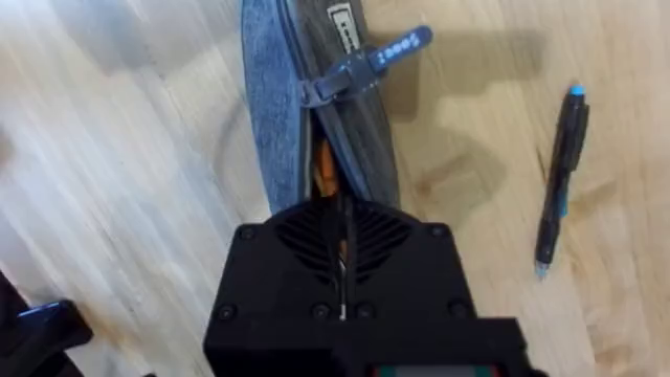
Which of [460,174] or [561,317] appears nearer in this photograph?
[460,174]

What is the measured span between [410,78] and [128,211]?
24.4 cm

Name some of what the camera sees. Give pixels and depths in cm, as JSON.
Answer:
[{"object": "blue tag", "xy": [379, 59], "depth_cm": 18.7}]

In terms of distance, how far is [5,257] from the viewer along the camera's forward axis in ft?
1.080

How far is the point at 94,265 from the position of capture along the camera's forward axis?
1.073ft

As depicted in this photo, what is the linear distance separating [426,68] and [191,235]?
0.223 metres

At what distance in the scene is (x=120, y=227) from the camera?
31.4 cm

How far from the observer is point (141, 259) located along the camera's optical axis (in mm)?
322

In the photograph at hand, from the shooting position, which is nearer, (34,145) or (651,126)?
(651,126)

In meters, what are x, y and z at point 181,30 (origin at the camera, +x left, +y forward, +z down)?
(0.109, 0.264, -0.105)

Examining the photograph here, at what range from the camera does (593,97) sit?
264 millimetres

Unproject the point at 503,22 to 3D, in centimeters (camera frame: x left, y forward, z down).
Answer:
(-10.8, 25.3, -10.6)

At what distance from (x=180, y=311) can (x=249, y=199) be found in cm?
12.8

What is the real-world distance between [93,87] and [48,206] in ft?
0.365

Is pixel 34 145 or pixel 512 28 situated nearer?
pixel 512 28

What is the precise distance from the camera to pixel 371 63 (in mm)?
187

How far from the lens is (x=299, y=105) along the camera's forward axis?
183 mm

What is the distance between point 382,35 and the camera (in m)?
0.258
